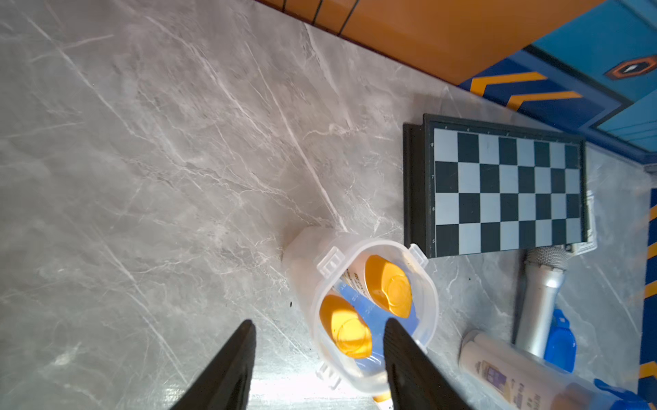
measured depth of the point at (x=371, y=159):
11.3 inches
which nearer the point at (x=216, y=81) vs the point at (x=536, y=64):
the point at (x=216, y=81)
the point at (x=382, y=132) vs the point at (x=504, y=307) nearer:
the point at (x=382, y=132)
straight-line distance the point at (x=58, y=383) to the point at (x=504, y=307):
21.1 inches
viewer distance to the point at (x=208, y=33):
9.1 inches
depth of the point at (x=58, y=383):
7.6 inches
